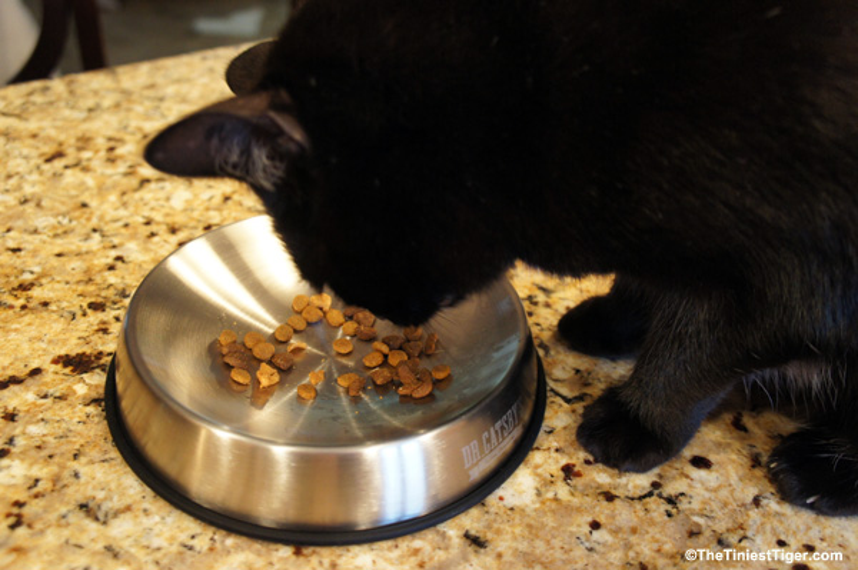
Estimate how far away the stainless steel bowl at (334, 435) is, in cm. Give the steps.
Endpoints: (113, 383), (544, 383)
Physical span ≈ 14.8 cm
Apparent span = 544 - 113 = 431 px
Focal length ≈ 860 px
Distance = focal length × physical span / apparent span = 860 × 14.8 / 431 = 29.5 cm
